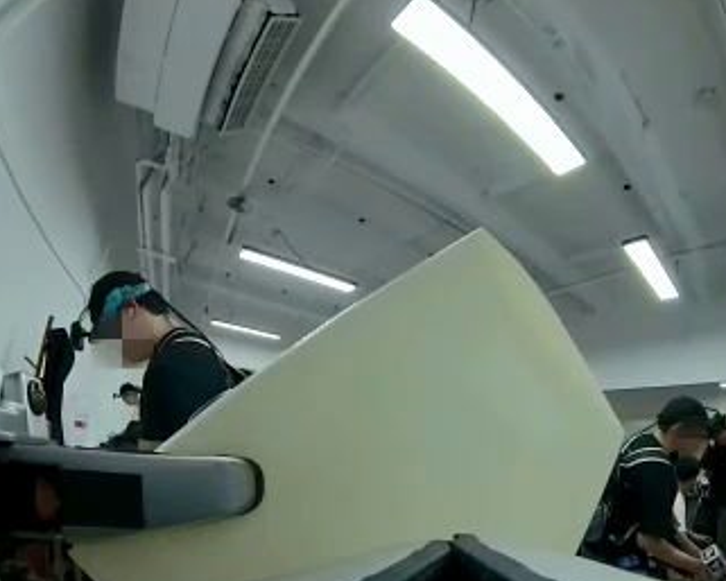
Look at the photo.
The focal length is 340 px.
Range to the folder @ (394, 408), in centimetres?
17.3cm.
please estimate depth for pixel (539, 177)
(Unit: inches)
99.6in.
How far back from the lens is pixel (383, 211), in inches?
147.0in.
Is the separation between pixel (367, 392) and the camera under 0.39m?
Yes.
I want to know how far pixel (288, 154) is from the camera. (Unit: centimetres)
319.6cm.
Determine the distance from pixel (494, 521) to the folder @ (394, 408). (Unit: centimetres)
9.2cm.
